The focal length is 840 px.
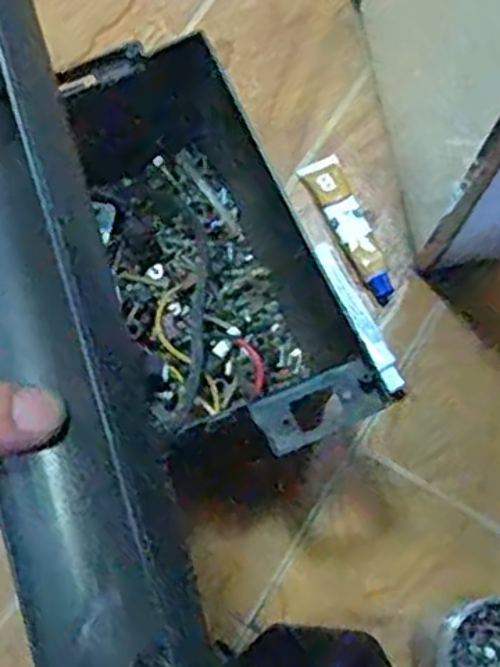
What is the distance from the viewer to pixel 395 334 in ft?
2.12

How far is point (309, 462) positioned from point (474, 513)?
0.12 m

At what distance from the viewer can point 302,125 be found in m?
0.71

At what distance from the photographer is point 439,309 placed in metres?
0.66

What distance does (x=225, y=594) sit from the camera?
0.58 metres

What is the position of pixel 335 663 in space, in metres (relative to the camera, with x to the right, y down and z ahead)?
(0.049, 0.192, 0.489)

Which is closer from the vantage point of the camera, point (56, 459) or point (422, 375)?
point (56, 459)

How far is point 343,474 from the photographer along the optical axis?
2.024ft

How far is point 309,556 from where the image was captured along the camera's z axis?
0.60m

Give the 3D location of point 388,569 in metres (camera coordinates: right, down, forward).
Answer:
(0.097, 0.166, 0.598)

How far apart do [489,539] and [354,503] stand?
9.6 centimetres

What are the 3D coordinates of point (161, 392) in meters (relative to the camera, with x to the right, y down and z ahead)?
(-0.064, 0.043, 0.610)

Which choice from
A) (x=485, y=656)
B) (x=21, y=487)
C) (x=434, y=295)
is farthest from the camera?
(x=434, y=295)

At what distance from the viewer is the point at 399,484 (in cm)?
61.8

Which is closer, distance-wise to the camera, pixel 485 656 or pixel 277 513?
pixel 485 656

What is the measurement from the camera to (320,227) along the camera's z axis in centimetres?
66.3

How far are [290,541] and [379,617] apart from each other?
0.258ft

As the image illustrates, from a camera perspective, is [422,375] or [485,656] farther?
[422,375]

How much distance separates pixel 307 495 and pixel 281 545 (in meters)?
0.04

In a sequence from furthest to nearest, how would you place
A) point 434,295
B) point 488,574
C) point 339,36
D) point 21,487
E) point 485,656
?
point 339,36
point 434,295
point 488,574
point 485,656
point 21,487

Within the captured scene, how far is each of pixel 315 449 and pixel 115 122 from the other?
269mm

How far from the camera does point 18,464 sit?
0.845 ft

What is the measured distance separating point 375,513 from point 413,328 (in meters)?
0.14
